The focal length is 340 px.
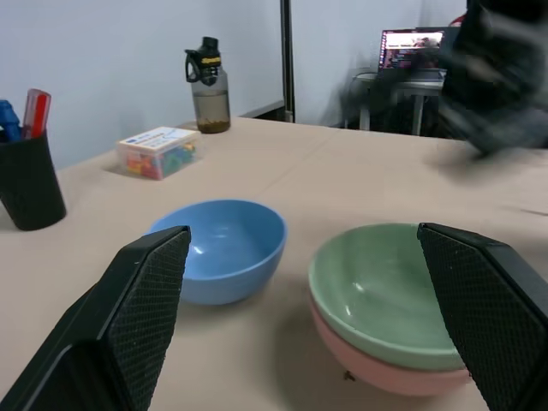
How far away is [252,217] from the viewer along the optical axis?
36.9cm

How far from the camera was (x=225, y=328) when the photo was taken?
292mm

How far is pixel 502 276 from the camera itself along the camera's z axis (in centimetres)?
6.7

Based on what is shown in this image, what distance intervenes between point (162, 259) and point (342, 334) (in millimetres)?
157

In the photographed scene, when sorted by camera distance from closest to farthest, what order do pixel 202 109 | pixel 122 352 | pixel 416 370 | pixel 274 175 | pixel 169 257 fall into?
pixel 122 352 → pixel 169 257 → pixel 416 370 → pixel 274 175 → pixel 202 109

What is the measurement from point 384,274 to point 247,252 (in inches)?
5.52

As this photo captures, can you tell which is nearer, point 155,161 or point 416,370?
point 416,370

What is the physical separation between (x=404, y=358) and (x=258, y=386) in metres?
0.113

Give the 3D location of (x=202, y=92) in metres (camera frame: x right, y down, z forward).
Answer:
(-0.170, -0.272, 0.794)

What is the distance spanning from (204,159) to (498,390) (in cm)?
65.2

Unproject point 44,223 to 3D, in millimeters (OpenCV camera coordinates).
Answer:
(-328, 20, 479)

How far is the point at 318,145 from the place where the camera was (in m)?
0.713

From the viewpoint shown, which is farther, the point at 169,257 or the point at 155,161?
the point at 155,161

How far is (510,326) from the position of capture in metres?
0.064

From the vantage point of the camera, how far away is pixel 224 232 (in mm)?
389

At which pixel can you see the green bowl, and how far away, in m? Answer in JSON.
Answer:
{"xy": [384, 291], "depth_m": 0.298}

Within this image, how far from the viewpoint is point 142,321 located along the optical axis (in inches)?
2.66

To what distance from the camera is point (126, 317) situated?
0.202ft
